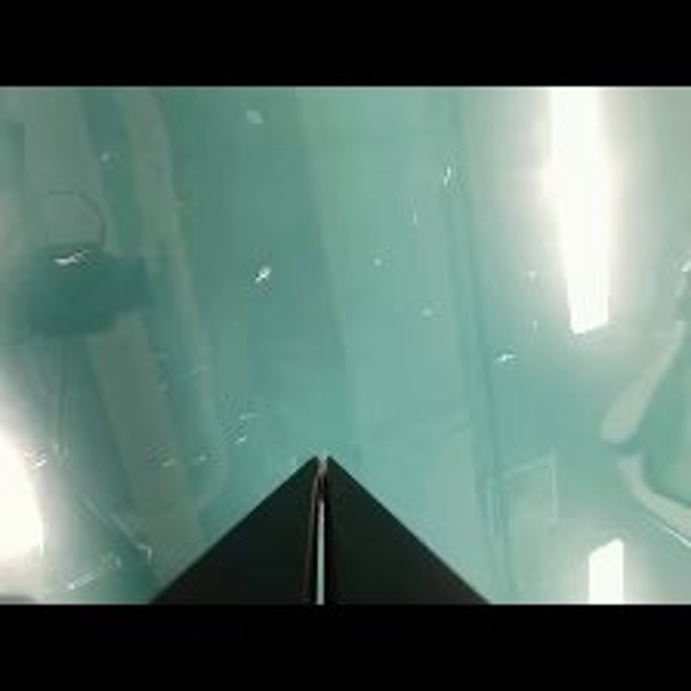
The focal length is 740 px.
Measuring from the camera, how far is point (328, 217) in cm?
31.6

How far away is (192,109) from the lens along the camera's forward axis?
286 mm

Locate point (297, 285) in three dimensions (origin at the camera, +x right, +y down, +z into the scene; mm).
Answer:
(-10, -31, 319)

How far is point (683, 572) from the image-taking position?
46.2 cm

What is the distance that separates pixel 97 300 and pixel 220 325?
0.051 metres

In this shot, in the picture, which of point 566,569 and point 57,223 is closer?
point 57,223

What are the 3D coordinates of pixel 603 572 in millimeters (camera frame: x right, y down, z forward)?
(166, 127, 438)

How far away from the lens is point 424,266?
0.338 m

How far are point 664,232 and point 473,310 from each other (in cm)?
11.6

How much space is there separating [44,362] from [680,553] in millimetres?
388

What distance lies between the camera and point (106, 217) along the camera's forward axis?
28.4 centimetres

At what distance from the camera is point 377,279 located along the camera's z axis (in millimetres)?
332

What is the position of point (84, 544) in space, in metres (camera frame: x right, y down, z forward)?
(-0.101, 0.079, 0.314)

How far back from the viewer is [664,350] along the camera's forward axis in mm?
403

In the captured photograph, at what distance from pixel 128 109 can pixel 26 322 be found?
0.090 m

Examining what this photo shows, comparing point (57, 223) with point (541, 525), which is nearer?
point (57, 223)

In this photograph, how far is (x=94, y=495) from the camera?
0.311m

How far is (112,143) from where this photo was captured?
0.279 m

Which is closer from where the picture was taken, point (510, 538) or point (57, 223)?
point (57, 223)

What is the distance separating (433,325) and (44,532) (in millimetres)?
193

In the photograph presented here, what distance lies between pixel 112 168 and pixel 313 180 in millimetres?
81
